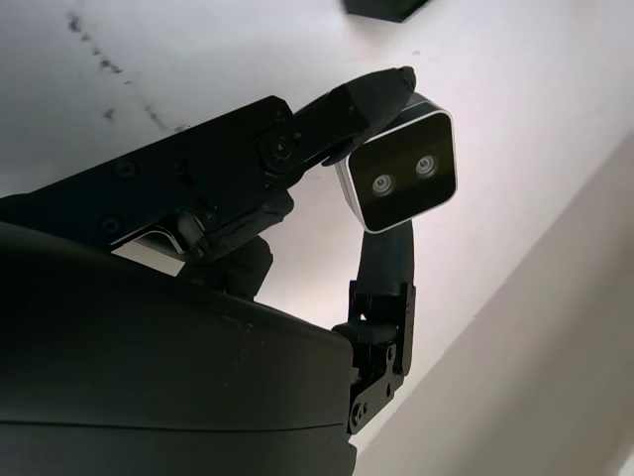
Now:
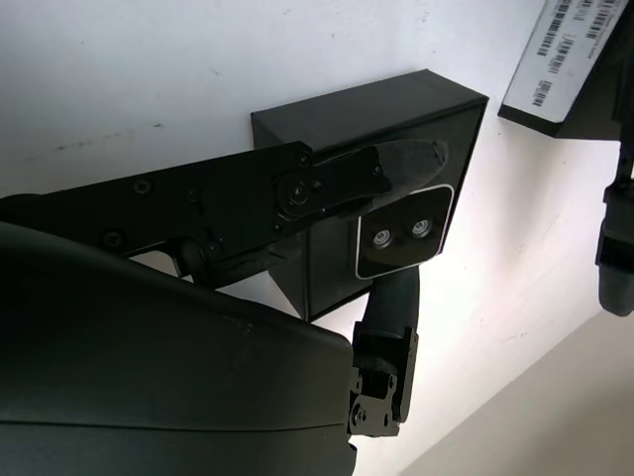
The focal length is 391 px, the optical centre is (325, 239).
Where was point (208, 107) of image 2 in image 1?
out of view
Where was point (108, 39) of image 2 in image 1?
out of view
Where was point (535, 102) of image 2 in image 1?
out of view
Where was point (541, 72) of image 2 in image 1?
out of view
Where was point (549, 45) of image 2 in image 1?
out of view
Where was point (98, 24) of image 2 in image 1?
out of view
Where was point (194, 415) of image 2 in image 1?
on the gripper
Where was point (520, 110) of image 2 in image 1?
out of view
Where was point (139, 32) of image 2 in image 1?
out of view
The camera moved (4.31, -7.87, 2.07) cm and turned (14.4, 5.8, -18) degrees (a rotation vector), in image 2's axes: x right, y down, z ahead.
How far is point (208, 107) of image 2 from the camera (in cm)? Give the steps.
Same point in image 1: out of view, so can't triangulate
Estimated depth ≈ 13.1 cm
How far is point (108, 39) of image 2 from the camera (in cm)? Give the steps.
Same point in image 1: out of view, so can't triangulate
Estimated depth ≈ 10.7 cm
